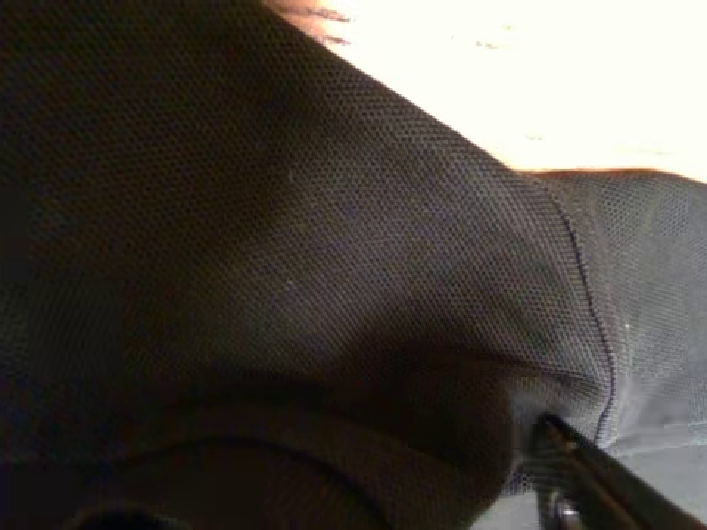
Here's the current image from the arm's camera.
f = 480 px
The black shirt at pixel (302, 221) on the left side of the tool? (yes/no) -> yes
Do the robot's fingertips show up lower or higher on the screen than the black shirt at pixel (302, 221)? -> lower
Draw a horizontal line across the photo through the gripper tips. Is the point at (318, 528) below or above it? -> below
